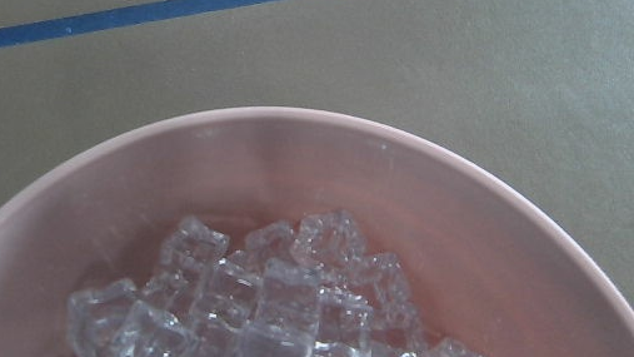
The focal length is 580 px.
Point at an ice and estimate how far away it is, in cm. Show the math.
Location: (96, 311)
Edge pixels: (70, 296), (118, 328)
Size in pixels = sqrt((118 - 70)^2 + (328 - 296)^2) = 58 px
Real size: about 2.0 cm
Distance from the camera = focal length * real size / size in pixels = 580 * 2.0 / 58 = 20.0 cm
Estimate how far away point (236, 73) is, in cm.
27.1
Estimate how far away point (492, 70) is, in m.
0.269
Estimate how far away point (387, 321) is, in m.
0.198
